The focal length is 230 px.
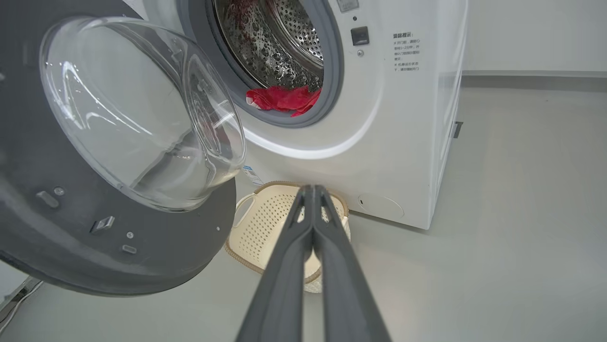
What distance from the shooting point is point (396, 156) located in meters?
0.362

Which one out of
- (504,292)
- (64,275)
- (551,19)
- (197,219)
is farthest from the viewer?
(551,19)

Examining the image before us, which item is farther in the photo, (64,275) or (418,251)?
(418,251)

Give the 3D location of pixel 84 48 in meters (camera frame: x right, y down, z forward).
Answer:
(-0.200, -0.111, 0.206)

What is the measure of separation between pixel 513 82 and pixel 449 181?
451 mm

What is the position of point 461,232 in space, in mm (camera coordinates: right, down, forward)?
(335, 132, 479)

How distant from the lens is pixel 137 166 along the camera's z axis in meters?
0.221

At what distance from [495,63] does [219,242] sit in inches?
32.85

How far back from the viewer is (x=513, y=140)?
57.6 centimetres

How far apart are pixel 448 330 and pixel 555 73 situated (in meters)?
0.705

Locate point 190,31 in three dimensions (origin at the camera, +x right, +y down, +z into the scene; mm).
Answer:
(-194, -242, 405)

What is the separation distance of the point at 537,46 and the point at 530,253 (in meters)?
0.522

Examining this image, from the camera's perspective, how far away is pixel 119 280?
0.197 meters

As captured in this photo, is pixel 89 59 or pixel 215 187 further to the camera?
pixel 215 187

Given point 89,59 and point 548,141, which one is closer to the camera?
point 89,59

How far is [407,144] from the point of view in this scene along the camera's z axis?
0.334 m

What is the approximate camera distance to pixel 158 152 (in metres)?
0.232

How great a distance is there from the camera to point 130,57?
237 mm

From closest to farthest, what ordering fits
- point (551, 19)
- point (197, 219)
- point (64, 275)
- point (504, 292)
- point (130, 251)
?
point (64, 275)
point (130, 251)
point (197, 219)
point (504, 292)
point (551, 19)

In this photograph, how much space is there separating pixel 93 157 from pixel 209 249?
0.542 ft

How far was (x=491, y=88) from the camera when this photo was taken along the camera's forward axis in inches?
28.49

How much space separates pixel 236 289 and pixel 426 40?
0.600 meters

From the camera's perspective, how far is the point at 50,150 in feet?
0.556
